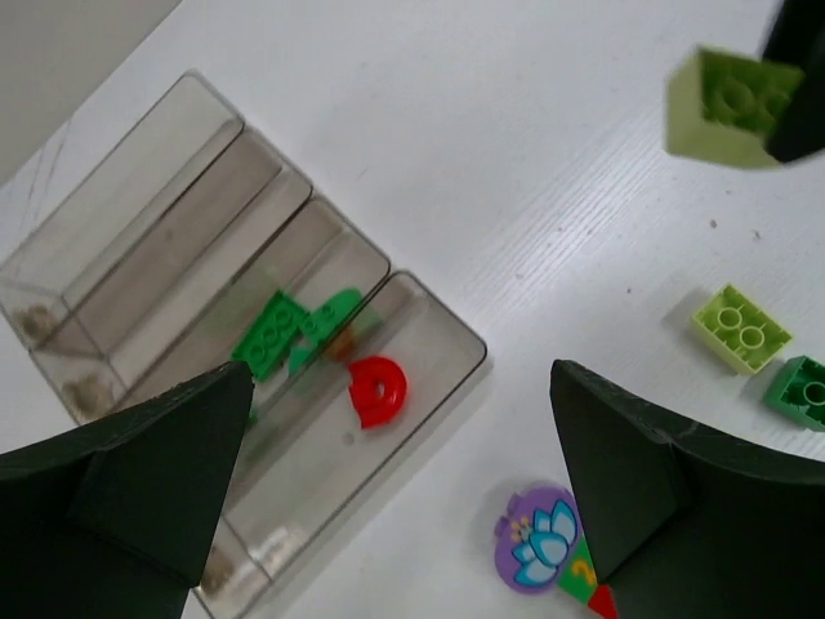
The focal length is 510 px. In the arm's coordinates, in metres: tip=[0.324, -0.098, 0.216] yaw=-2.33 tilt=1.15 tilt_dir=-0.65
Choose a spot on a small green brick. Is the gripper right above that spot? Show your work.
Small green brick: pixel (731, 323)
Where the gripper would land: (478, 411)
Gap right in the picture ≈ 0.157 m
Gap up in the picture ≈ 0.048 m
Picture right, in the arm's axes = (cos(yaw), sin(yaw)) = (cos(-2.33), sin(-2.33)) = (-0.688, -0.725)
Picture up, in the arm's axes = (-sin(yaw), cos(yaw)) = (0.725, -0.688)
Move = gap right * picture right + gap up * picture up = 0.157 * (-0.688, -0.725) + 0.048 * (0.725, -0.688) = (-0.073, -0.147) m
New position = tip + move = (0.324, -0.098) + (-0.073, -0.147) = (0.251, -0.245) m
Distance to move = sqrt((-0.073)^2 + (-0.147)^2) = 0.164 m
Lined up (within 0.02 m)? 0.164 >= 0.02, so no
